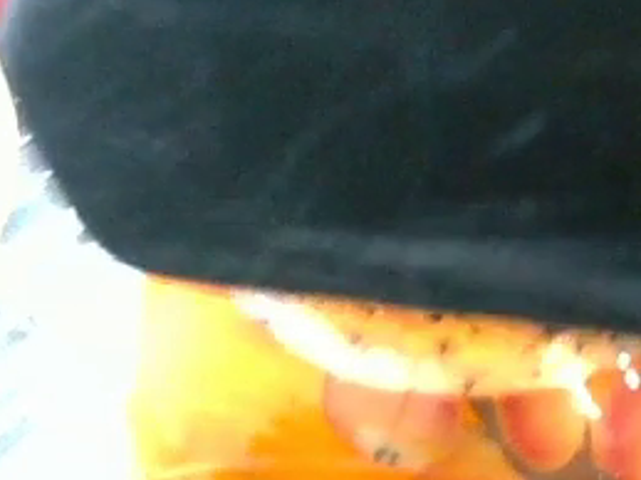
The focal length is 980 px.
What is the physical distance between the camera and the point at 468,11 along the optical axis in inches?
1.39

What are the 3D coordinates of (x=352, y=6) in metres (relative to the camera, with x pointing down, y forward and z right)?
(-0.009, 0.037, 0.001)

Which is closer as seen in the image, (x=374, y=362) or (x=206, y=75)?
(x=206, y=75)

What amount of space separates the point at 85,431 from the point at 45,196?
0.463 feet

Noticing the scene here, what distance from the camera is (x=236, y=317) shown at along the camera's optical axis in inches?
2.92

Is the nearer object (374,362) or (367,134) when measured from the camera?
(367,134)

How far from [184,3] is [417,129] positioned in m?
0.010

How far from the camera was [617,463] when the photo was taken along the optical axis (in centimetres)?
6.7

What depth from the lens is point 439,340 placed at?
6.7 cm

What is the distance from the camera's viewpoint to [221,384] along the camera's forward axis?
7.5cm

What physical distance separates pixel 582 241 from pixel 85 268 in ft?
1.556

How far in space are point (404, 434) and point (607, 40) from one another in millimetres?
41

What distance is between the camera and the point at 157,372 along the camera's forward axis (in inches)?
3.23

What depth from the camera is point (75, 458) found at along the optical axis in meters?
0.430

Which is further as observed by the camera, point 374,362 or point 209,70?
point 374,362

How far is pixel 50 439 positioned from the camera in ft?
1.433

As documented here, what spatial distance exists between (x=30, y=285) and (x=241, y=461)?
43.2 cm

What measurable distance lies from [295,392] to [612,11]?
0.147ft

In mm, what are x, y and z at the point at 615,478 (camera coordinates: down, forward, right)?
(17, 67, 21)

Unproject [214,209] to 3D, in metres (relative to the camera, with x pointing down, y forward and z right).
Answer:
(-0.001, 0.046, -0.005)

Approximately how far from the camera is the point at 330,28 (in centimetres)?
3.8
